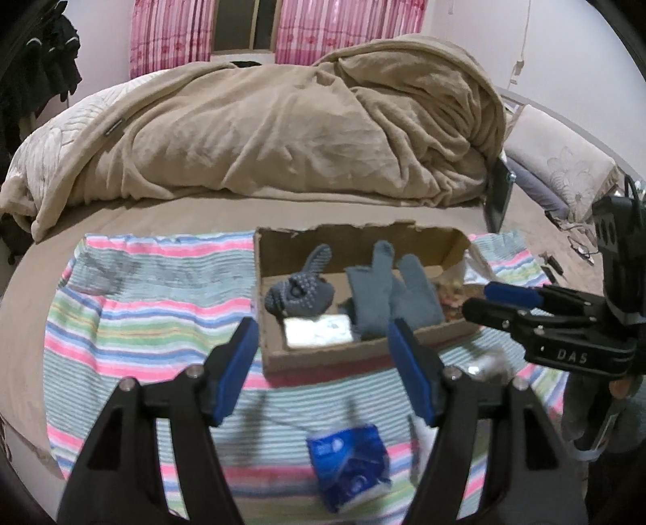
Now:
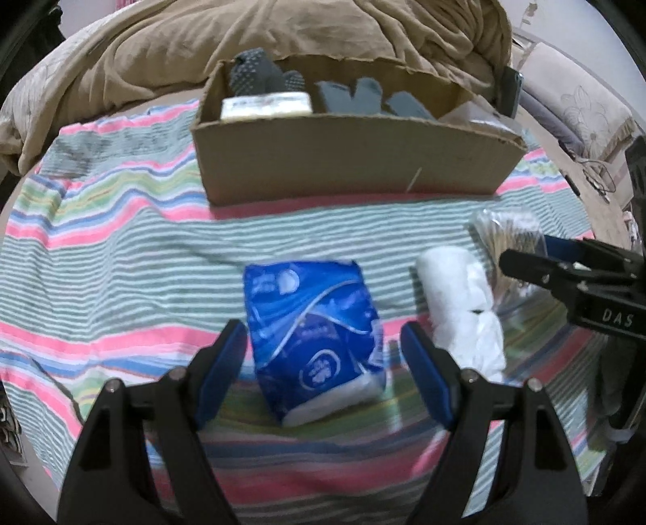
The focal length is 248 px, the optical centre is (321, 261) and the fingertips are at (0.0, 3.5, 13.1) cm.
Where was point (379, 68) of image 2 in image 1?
[393, 229]
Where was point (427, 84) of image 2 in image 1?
[431, 234]
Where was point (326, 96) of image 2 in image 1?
[354, 286]
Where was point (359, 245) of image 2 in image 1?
[376, 407]
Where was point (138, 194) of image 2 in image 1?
[194, 353]
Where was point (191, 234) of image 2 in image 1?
[255, 402]
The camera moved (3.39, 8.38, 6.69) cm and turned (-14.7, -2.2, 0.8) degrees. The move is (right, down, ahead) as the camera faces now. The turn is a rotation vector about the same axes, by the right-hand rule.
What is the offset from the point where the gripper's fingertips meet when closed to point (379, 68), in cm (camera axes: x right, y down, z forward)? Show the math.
In image 1: (393, 229)
Lens distortion: too large to triangulate
Depth ≈ 18.0 cm
Right of the camera ≈ 5.6 cm
Down from the camera ≈ -18.6 cm
From the fingertips = (right, down, depth) - fingertips = (5.6, -18.6, 18.0) - (0.0, 3.5, 13.1) = (5.6, -22.1, 4.9) cm
Would closing now pinch that exact spot? no
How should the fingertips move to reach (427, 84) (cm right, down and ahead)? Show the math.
In image 1: (431, 234)
Lens distortion: too large to triangulate
Depth ≈ 19.5 cm
Right of the camera ≈ 11.3 cm
Down from the camera ≈ -18.8 cm
From the fingertips = (right, down, depth) - fingertips = (11.3, -18.8, 19.5) - (0.0, 3.5, 13.1) = (11.3, -22.3, 6.4) cm
Would closing now pinch that exact spot? no
